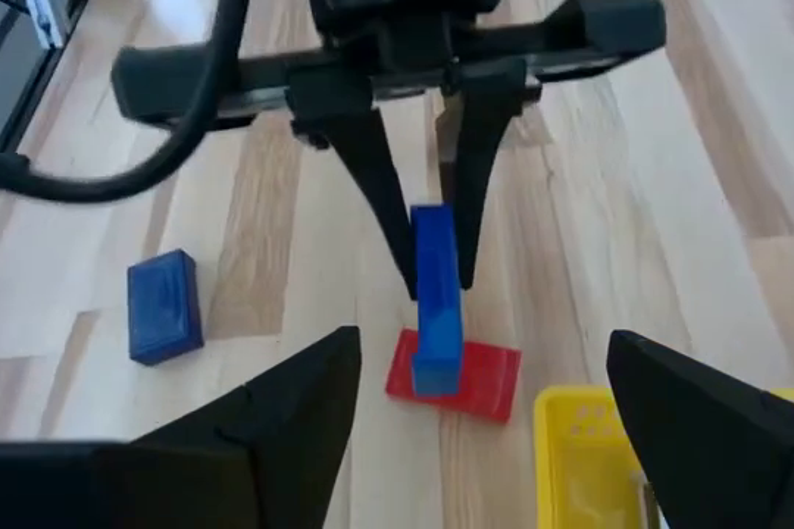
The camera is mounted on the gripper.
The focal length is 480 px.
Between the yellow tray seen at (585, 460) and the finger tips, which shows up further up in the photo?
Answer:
the finger tips
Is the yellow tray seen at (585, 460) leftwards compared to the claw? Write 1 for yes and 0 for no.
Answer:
0
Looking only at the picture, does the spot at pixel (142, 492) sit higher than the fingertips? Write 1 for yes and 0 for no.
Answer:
0
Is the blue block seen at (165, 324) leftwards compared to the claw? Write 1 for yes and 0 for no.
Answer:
1
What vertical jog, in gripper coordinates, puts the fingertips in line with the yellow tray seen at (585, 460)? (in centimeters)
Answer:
10.5 down
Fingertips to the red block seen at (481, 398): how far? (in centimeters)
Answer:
12.5
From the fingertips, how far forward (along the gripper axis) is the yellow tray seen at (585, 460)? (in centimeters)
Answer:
7.9
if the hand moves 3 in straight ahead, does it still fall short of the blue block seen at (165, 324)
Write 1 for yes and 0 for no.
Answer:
1
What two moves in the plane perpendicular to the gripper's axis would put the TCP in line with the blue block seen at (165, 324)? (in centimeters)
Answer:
16.5 left and 6.6 down
